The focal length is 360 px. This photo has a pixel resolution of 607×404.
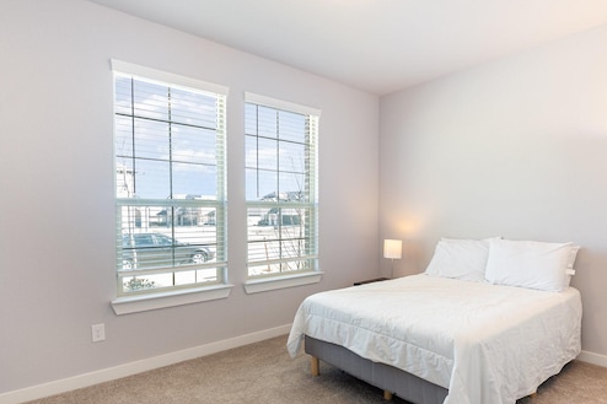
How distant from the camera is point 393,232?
14.3ft

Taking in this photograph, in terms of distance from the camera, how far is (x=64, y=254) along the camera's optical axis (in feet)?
8.37

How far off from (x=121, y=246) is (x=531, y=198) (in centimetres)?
347

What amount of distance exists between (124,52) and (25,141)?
93cm

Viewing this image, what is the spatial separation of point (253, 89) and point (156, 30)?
90 cm

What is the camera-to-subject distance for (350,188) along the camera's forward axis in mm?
4254

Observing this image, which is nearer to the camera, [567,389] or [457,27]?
[567,389]

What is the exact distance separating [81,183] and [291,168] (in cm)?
187

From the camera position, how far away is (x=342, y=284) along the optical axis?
4.14 metres

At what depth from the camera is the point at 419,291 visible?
2.75 metres

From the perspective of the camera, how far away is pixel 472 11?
8.60 ft

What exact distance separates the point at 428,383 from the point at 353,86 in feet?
10.9

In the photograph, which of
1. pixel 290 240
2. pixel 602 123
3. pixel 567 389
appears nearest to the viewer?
pixel 567 389

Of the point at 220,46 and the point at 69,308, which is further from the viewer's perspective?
the point at 220,46

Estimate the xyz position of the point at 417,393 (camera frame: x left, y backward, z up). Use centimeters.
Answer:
(-64, -195, -108)

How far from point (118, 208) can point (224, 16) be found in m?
1.64

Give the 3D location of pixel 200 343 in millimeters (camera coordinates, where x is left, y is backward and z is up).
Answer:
(870, -3100, -1213)

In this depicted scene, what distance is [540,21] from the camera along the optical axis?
2737mm

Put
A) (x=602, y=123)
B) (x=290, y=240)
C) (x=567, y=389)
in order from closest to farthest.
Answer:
(x=567, y=389) < (x=602, y=123) < (x=290, y=240)

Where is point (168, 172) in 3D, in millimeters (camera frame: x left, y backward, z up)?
(1090, -3032, 235)

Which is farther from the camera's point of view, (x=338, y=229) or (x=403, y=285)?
(x=338, y=229)

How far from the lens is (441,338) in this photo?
6.00ft

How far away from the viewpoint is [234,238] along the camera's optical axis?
3312 mm
